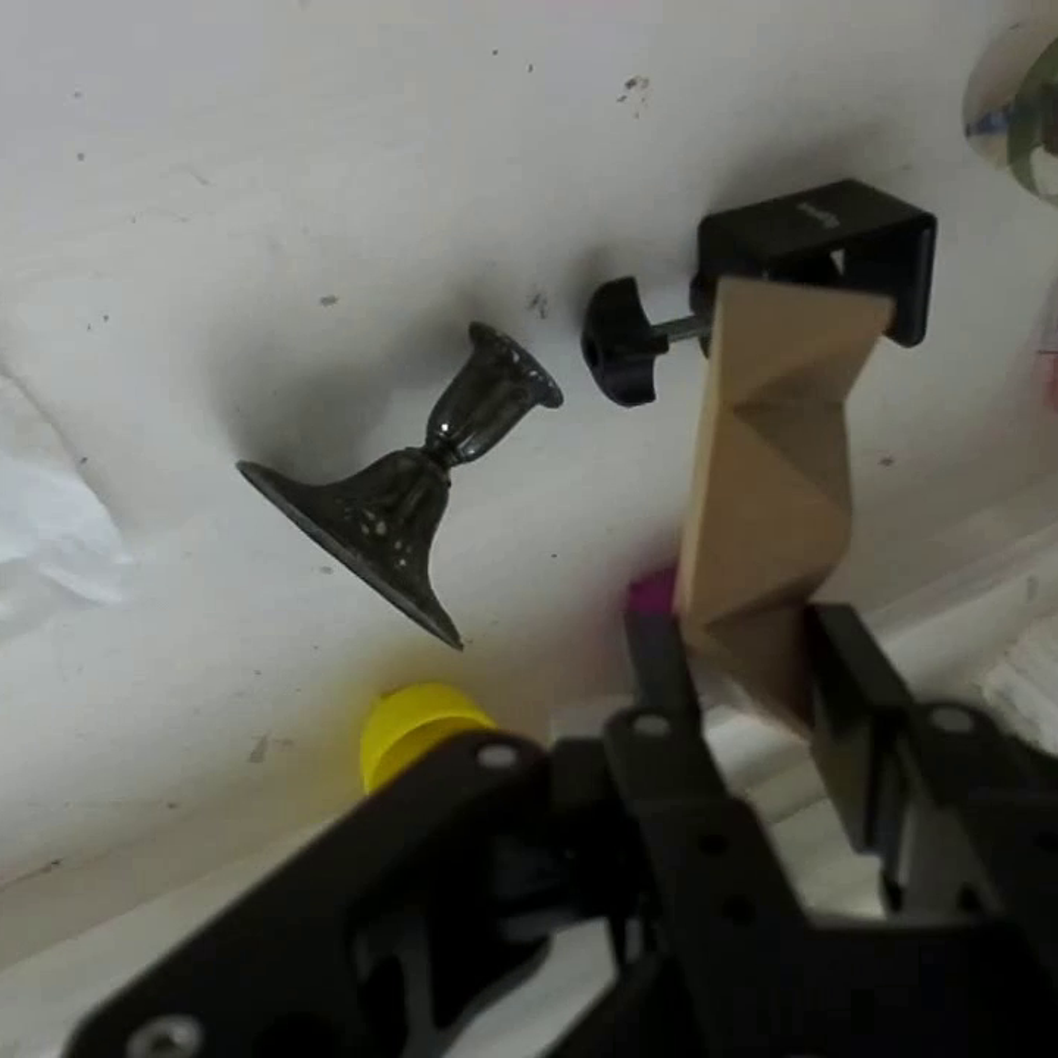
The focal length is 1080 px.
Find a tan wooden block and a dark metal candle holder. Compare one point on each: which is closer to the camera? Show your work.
Tan wooden block: pixel (773, 470), depth ≈ 15.6 cm
Dark metal candle holder: pixel (398, 506), depth ≈ 35.3 cm
Compare the depths: 15.6 < 35.3
Closer: tan wooden block
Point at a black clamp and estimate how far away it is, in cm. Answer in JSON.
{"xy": [819, 235], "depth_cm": 37.3}
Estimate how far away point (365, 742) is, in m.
0.46
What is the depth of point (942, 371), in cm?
48.9
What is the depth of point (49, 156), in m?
0.30
